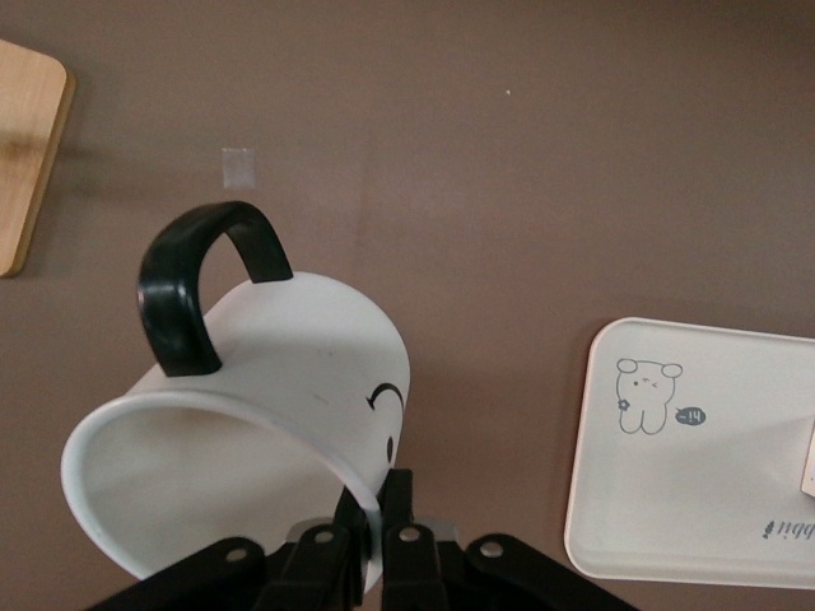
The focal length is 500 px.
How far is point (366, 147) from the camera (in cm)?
37.7
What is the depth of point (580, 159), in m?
0.397
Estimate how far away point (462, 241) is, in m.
0.389
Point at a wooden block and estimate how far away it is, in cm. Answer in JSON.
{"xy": [35, 83], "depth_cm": 34.1}
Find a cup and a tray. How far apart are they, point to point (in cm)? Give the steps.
Cup: at (268, 407), depth ≈ 11.4 cm
Tray: at (697, 420), depth ≈ 41.9 cm
Offset across the image ≈ 28.7 cm
Depth offset = 41.9 - 11.4 = 30.5 cm
Straight-line distance = √(offset across the image² + depth offset²) = √(28.7² + 30.5²) = 41.9 cm
